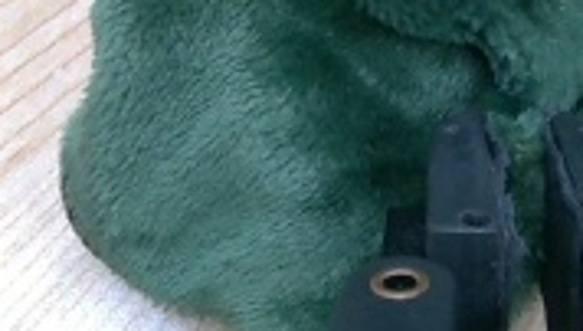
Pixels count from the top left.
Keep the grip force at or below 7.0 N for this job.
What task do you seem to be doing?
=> Handling a soft, fuzzy item on a table
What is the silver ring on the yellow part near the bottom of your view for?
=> The ring is brass-coloured and the part it's set in is black, not yellow, and its purpose isn't clear from the photo.
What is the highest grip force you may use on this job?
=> The highest grip force allowed is 7.0 N.
Check whether the distance from the camera to the surface at (489, 8) exceeds 15 centimetres. Reply YES or NO.
=> NO.
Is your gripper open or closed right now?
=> It looks slightly open, with a gap between the two black fingers.
